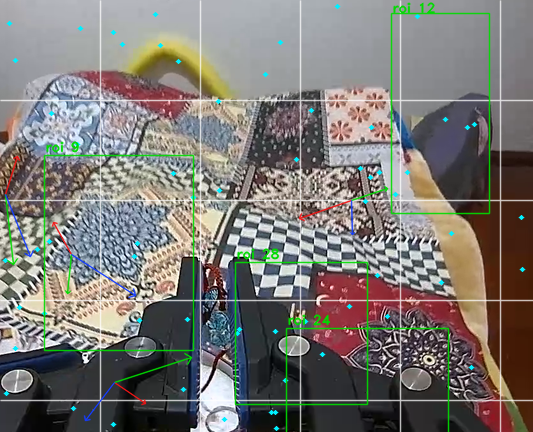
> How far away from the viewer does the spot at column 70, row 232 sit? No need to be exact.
389 mm
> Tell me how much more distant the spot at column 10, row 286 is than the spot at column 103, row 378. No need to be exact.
255 mm
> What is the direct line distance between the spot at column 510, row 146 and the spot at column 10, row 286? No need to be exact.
1853 mm
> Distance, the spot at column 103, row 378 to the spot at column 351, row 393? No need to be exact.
48 mm
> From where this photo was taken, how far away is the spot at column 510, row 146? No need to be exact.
1524 mm
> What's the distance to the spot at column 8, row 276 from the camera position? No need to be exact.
331 mm
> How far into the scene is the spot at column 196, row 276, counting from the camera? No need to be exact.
109 mm
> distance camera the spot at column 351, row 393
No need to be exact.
70 mm
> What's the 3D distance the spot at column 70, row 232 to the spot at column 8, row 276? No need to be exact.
86 mm
